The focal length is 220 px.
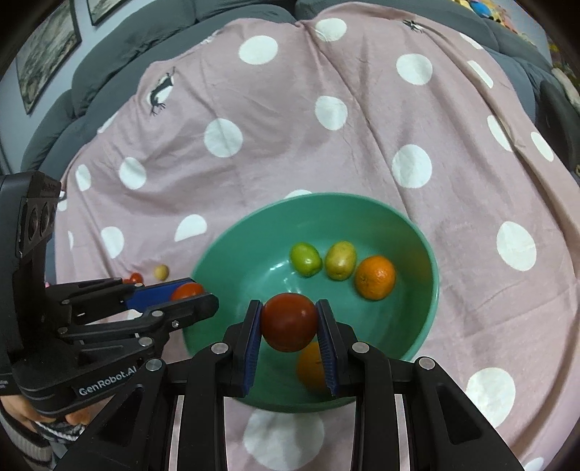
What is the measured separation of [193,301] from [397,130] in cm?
35.5

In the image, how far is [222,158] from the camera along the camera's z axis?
0.35 meters

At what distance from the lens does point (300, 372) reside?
0.15m

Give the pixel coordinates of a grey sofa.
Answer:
(144, 32)

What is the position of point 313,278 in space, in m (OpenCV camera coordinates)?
(0.029, 0.034, 0.251)

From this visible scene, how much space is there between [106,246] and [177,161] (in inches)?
9.63

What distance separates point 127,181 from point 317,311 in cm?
44.6

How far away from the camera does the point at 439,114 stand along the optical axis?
0.24 m

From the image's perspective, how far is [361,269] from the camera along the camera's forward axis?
0.663 ft

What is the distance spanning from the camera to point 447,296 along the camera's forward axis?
19.5 cm

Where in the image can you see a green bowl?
(416,326)

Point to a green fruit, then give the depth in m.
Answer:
[305, 259], 0.243 m

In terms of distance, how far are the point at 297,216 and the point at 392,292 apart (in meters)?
0.13

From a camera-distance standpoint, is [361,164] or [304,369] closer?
[304,369]

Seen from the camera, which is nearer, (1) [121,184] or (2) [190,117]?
(2) [190,117]

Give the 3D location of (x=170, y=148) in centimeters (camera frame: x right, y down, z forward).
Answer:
(-21.1, -17.9, 33.2)

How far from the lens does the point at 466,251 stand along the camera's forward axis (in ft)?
0.68

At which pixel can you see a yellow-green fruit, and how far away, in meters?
(340, 260), 0.224 meters

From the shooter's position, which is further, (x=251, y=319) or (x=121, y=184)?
(x=121, y=184)

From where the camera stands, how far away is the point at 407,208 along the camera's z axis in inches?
11.01

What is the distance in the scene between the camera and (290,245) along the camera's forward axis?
0.27 meters

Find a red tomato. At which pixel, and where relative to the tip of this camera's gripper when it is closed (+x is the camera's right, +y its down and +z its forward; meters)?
(186, 291), offset (-0.074, -0.006, 0.017)
